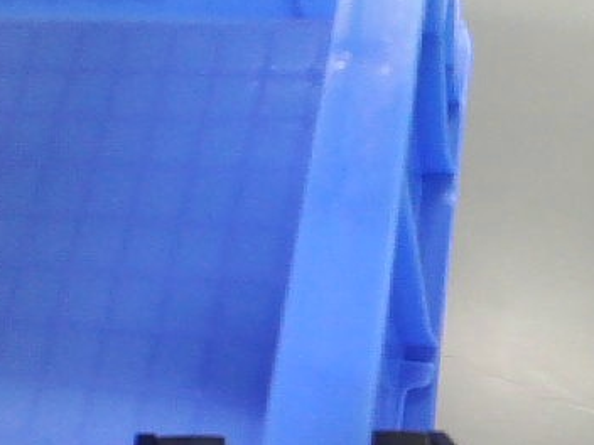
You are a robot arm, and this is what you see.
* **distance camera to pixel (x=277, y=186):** 30 centimetres
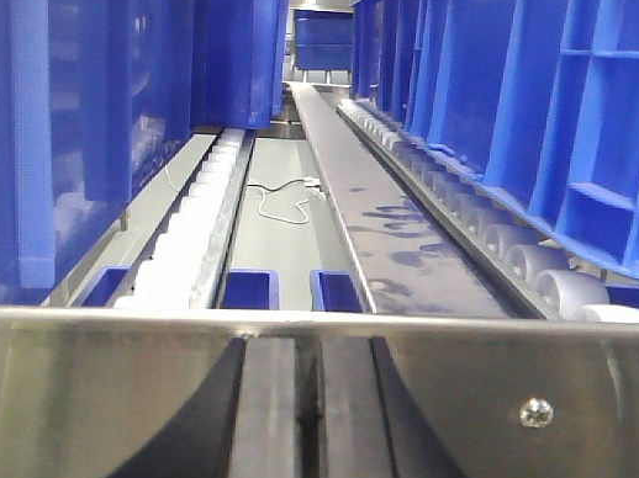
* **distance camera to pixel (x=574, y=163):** 24 centimetres
